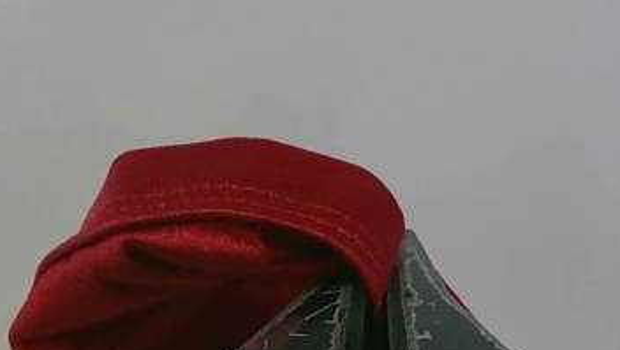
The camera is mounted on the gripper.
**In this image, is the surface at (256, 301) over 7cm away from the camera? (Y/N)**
Y

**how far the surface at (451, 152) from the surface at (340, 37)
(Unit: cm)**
~8.8cm

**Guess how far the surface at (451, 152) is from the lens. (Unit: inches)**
~16.2in

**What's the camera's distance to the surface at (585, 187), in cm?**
~41.2cm

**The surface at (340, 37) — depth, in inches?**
~15.2in

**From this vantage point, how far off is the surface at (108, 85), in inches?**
~16.4in

